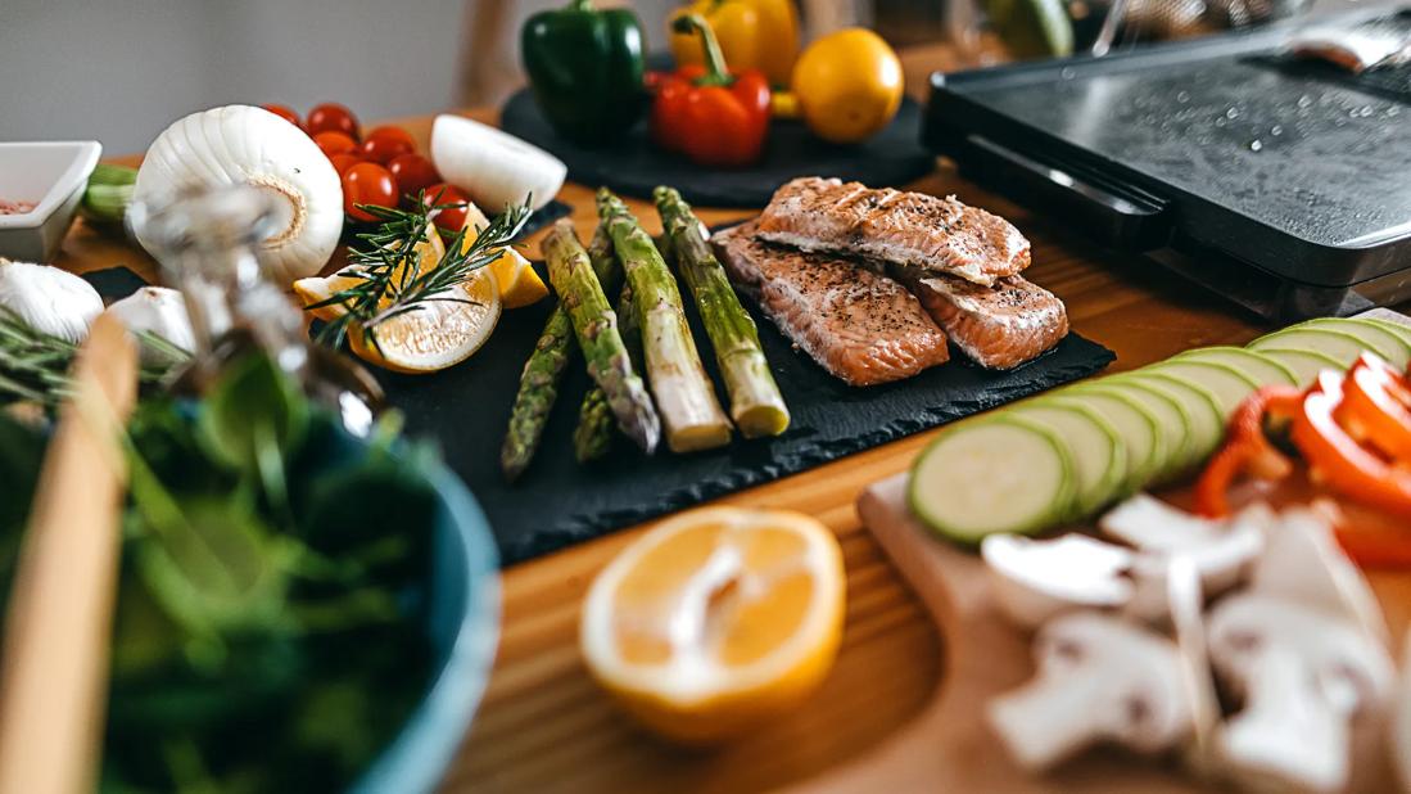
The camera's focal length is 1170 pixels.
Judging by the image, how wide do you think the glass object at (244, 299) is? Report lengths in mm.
My estimate is 64 mm.
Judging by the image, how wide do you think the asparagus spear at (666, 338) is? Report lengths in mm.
My estimate is 20 mm.
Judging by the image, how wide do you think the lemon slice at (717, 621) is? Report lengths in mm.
My estimate is 63 mm.
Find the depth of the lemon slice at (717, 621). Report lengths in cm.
Roughly 35.2 cm from the viewpoint.
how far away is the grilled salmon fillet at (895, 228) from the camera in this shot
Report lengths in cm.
It's about 54.7 cm away.
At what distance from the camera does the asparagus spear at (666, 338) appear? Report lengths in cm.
Depth: 50.7 cm.
